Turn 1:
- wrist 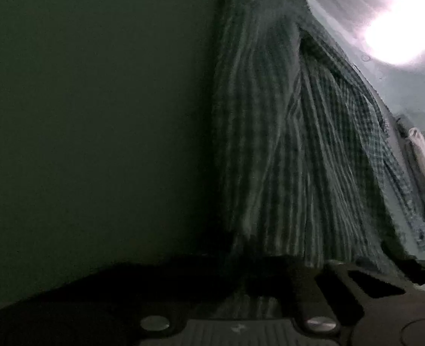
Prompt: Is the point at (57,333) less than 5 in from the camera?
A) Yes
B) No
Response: A

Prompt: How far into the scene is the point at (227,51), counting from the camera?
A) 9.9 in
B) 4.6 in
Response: A

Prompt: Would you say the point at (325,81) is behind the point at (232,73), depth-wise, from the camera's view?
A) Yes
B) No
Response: A

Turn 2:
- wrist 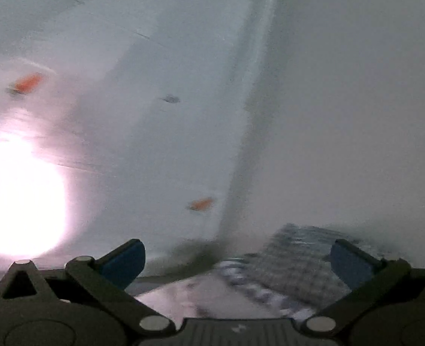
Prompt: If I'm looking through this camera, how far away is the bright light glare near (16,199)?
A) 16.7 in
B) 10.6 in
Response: A

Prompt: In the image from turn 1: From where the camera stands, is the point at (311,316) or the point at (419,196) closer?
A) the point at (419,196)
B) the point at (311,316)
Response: B

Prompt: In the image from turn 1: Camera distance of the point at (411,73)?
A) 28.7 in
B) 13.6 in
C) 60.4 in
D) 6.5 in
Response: A

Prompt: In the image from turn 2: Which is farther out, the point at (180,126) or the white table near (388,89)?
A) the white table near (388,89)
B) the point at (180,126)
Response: B

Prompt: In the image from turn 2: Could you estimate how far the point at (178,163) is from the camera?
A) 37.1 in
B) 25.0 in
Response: B

